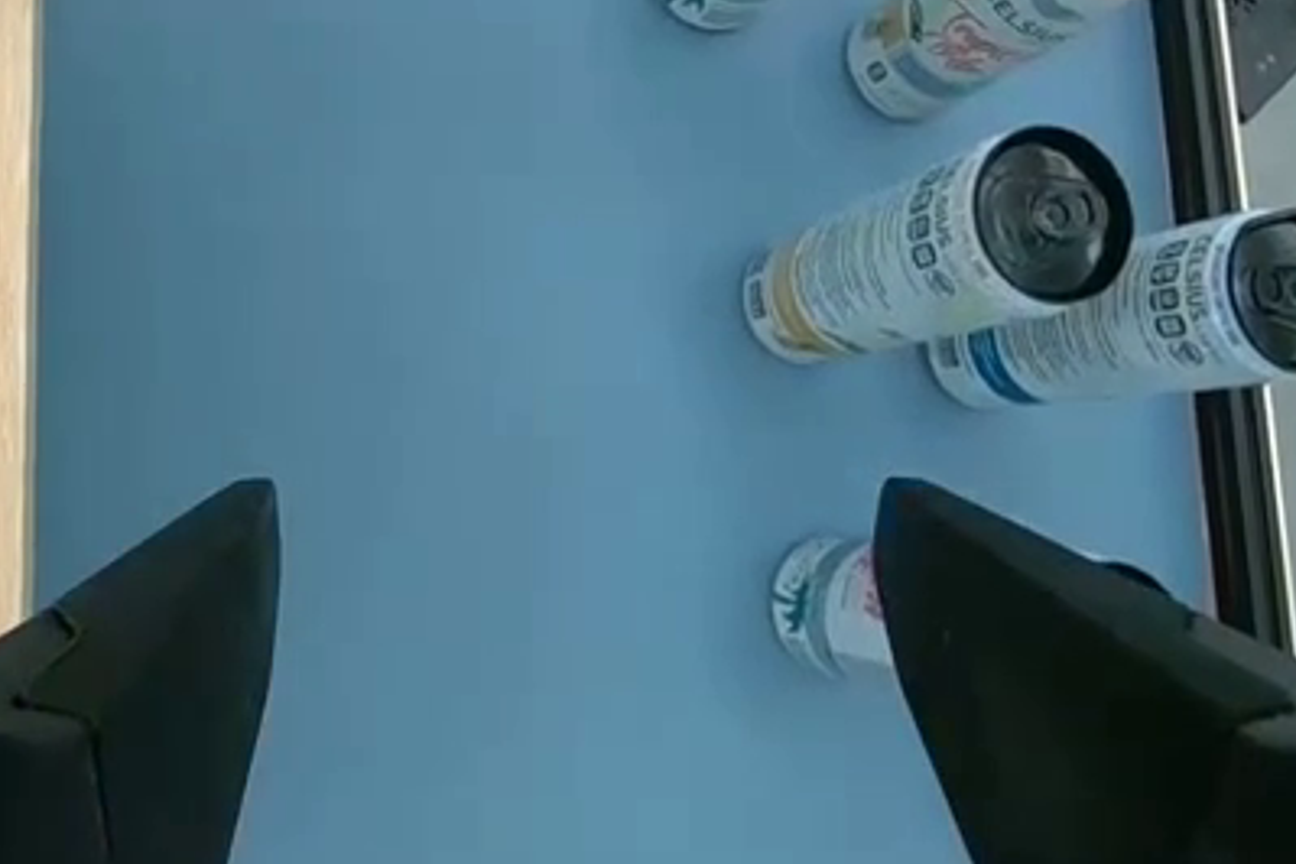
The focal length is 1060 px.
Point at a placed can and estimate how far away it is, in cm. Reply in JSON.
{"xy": [989, 241], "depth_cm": 30.6}
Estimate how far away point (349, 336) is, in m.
0.404
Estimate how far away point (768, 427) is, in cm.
43.5
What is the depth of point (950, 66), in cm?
42.3
